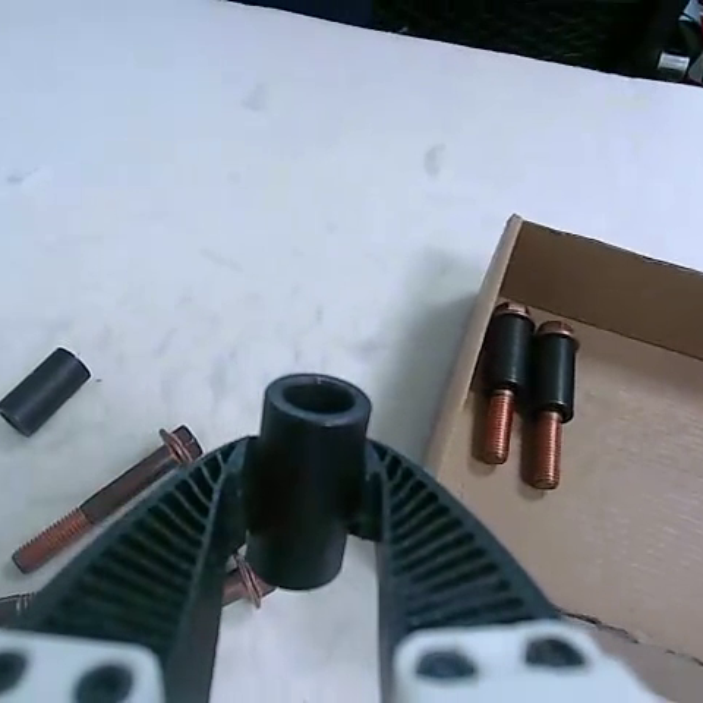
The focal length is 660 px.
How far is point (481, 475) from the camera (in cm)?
26.8
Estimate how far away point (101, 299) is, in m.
0.313
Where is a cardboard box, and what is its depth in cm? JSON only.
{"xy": [655, 545], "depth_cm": 25.5}
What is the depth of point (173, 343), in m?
0.300
